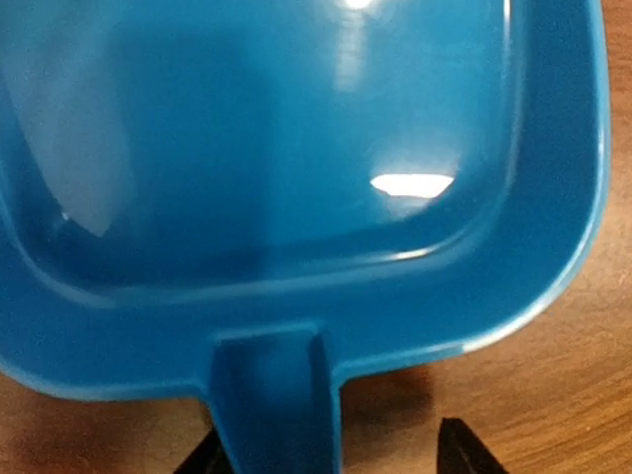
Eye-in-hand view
- camera image wise should i go up or down to be aiming at the blue dustpan at (256, 141)
Answer in a sentence.
- In the gripper's camera frame, the direction toward the blue dustpan at (256, 141) is up.
- The blue dustpan at (256, 141) sits on which side of the fingers, left or right? Answer in a sentence.
- In this image, the blue dustpan at (256, 141) sits on the gripper's left.
- Along the gripper's forward direction, how far do the fingertips have left to the blue dustpan at (256, 141)? Roughly is fine. Answer in a sentence.
- The blue dustpan at (256, 141) lies ahead of the gripper tips, along the gripper axis, by 12 millimeters.
